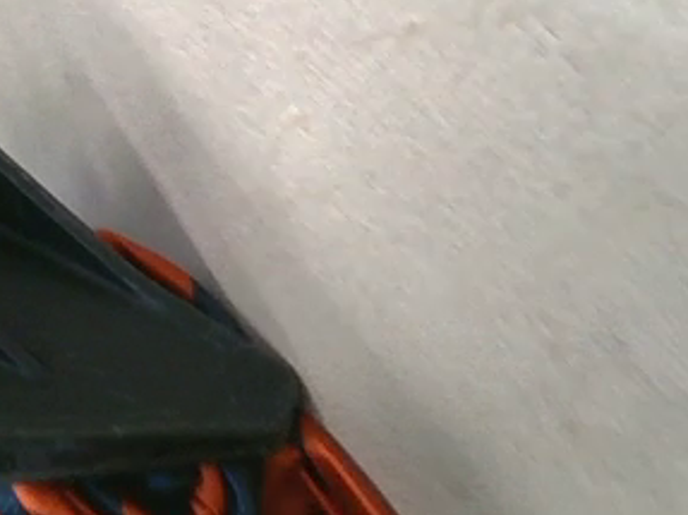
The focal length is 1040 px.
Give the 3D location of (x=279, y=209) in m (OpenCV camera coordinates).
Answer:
(-0.009, -0.006, 0.143)

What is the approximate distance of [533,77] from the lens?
0.351 feet

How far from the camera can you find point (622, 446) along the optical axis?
11.0cm

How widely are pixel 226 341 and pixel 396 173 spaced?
0.039 metres

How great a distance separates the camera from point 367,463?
5.59 inches

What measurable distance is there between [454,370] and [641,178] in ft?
0.114

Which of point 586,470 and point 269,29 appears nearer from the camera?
point 586,470

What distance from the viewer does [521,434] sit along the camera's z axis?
12.0 cm

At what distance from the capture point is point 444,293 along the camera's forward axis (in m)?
0.123

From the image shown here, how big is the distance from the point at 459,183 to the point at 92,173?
3.37 inches

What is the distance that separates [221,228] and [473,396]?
5.0 centimetres

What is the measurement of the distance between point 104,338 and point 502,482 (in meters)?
0.055

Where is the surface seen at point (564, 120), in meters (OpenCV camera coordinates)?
(0.021, -0.013, 0.106)

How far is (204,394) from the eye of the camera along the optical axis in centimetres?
14.0

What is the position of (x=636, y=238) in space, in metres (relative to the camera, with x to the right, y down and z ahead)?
(0.027, -0.002, 0.103)

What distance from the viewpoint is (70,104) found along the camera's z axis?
0.595 feet

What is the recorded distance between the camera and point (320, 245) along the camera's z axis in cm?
13.8

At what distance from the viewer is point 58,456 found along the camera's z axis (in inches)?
4.90

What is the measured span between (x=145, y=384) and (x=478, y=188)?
0.169 feet

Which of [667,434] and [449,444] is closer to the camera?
[667,434]
